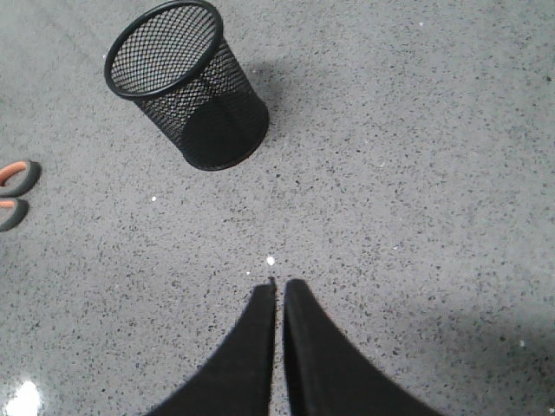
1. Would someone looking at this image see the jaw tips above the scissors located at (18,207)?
no
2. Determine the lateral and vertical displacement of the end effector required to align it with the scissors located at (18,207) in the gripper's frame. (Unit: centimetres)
left: 23.6 centimetres; down: 7.4 centimetres
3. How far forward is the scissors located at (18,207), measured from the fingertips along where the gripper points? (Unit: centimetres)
26.9 centimetres
